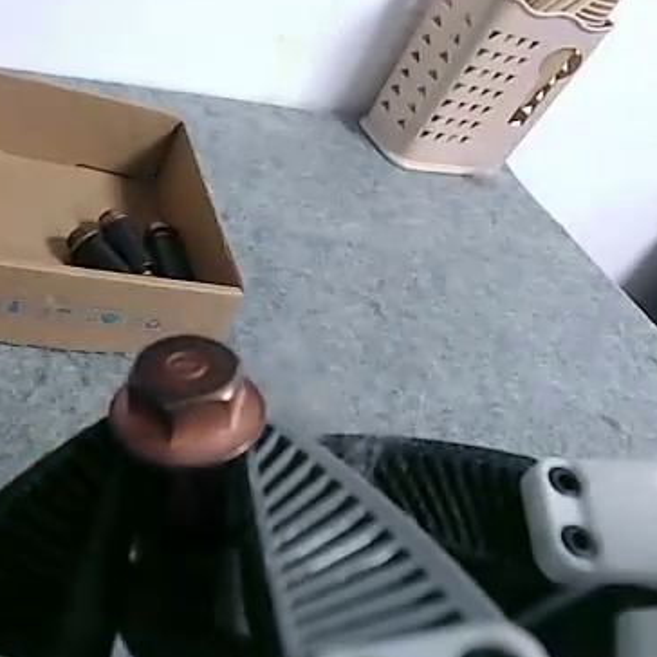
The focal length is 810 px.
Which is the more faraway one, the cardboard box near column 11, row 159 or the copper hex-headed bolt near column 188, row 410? I think the cardboard box.
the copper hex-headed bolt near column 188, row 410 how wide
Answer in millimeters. It's about 23 mm across.
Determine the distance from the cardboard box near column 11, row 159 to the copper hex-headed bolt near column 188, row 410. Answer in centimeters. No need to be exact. The distance is about 36 cm.
